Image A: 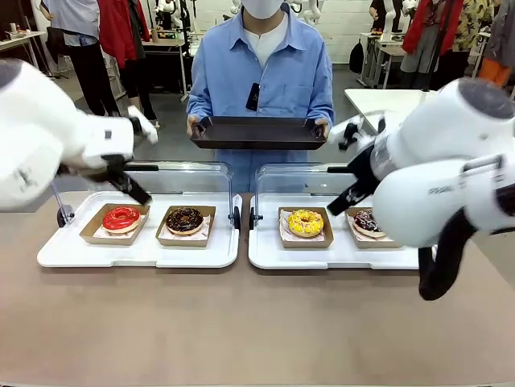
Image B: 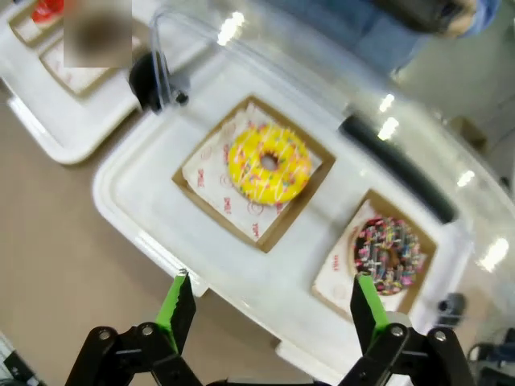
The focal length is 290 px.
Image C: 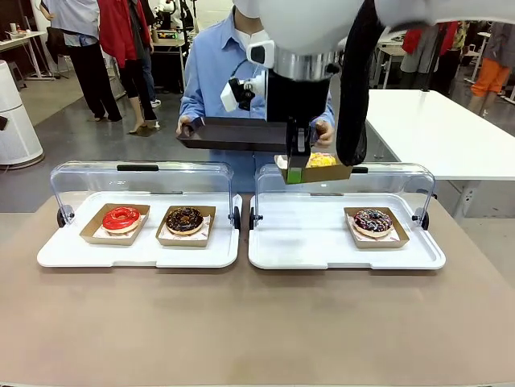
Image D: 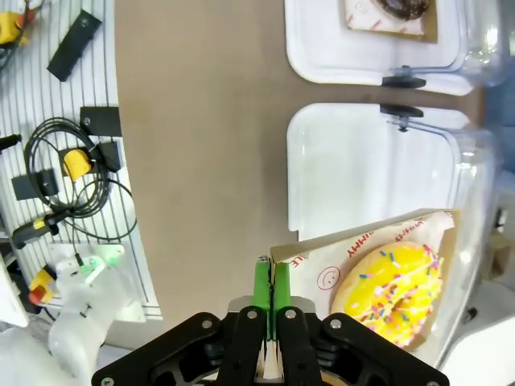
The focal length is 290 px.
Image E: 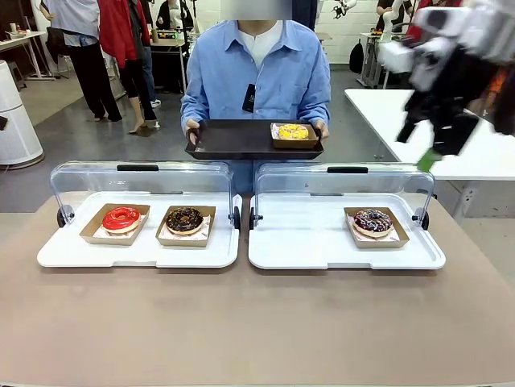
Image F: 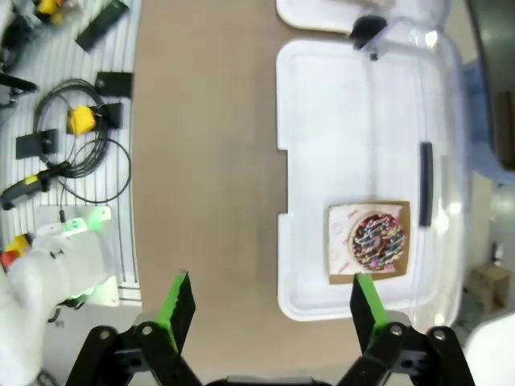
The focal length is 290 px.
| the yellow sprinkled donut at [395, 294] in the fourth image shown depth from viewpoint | 16 cm |
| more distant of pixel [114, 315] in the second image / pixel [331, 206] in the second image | pixel [331, 206] in the second image |
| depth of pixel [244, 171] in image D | 42 cm |
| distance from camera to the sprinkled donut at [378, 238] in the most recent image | 43 cm |
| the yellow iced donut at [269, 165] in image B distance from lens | 33 cm |
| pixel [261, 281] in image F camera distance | 47 cm |
